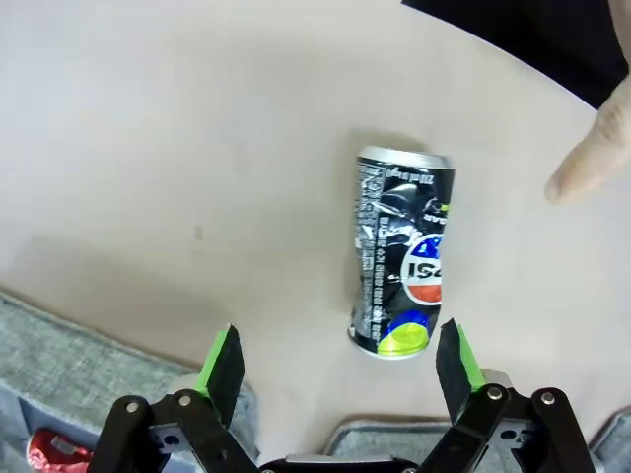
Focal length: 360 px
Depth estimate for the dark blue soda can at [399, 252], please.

17.1 cm

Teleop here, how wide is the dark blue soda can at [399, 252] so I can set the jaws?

4.4 cm

